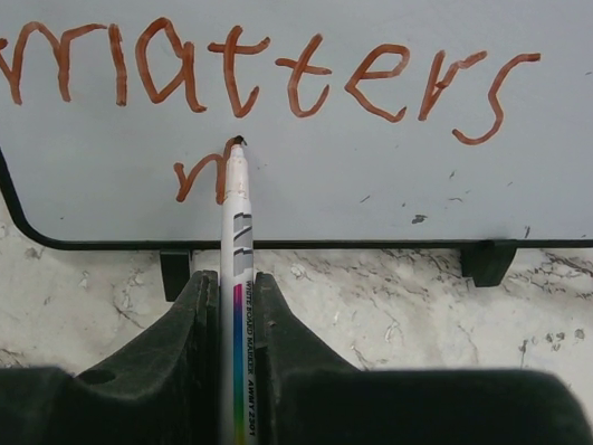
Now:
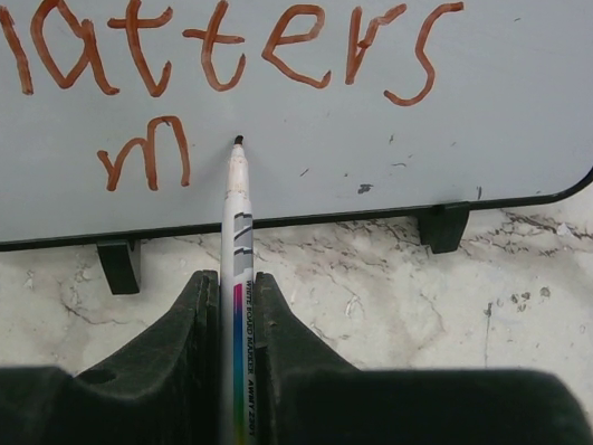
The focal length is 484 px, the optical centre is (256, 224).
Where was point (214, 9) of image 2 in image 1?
[309, 42]
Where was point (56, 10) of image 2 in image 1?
[162, 31]
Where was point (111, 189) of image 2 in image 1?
[179, 200]
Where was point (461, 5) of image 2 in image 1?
[538, 56]
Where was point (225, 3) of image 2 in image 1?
[319, 37]
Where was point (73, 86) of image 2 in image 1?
[164, 102]
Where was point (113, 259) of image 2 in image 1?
[172, 268]
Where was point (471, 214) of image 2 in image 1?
[518, 252]
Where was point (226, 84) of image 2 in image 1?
[306, 111]
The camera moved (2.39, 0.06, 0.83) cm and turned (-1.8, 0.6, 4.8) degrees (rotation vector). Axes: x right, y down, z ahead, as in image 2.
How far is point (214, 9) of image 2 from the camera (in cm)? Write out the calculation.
Match in image 1: (309, 42)
Lens distortion: small
Without the rotation = (309, 42) rotated by (1.8, -0.6, -4.8) degrees = (288, 21)
Parallax in x = 288 - 214 = 74 px
Pixels from centre = 288 - 256 = 32 px
Depth = (focal length * move right - pixels from centre * move ahead) / parallax = (484 * 2.39 - 32 * 0.83) / 74 = (1156.76 - 26.56) / 74 = 1130.2 / 74 = 15.3 cm
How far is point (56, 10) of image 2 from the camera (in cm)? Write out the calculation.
Match in image 1: (162, 31)
Lens distortion: small
Without the rotation = (162, 31) rotated by (1.8, -0.6, -4.8) degrees = (139, 22)
Parallax in x = 139 - 56 = 83 px
Pixels from centre = 139 - 256 = -117 px
Depth = (focal length * move right - pixels from centre * move ahead) / parallax = (484 * 2.39 - (-117) * 0.83) / 83 = (1156.76 - (-97.11)) / 83 = 1253.87 / 83 = 15.1 cm
